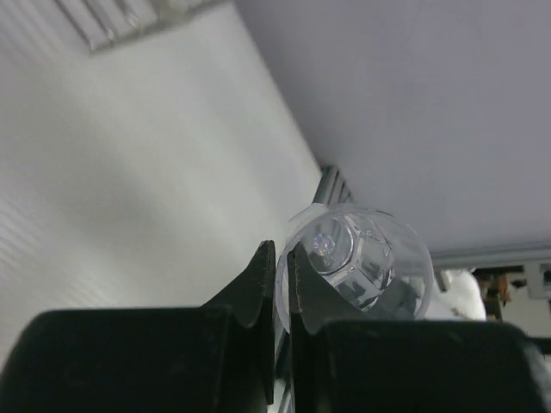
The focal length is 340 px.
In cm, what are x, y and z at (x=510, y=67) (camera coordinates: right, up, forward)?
(32.2, 19.5, 46.5)

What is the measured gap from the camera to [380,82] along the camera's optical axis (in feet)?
1.73

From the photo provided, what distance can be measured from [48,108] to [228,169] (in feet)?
0.61

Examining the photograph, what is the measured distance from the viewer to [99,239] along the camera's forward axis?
244 millimetres

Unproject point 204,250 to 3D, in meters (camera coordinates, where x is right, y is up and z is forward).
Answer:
(-0.074, -0.043, 0.331)

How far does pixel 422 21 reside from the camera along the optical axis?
0.46 metres

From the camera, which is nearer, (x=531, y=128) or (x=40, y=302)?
(x=40, y=302)

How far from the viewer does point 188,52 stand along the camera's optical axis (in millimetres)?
361

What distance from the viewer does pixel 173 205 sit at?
1.011 ft

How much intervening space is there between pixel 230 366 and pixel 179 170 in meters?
0.30

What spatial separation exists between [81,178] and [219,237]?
0.480 feet

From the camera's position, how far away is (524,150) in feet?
1.75

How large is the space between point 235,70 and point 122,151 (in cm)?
21.8

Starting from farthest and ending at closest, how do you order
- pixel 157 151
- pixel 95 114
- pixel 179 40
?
pixel 179 40
pixel 157 151
pixel 95 114

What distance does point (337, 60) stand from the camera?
522 millimetres

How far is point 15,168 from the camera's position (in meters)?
0.21

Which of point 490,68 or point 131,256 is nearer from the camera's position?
point 131,256

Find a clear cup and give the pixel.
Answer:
[357,259]
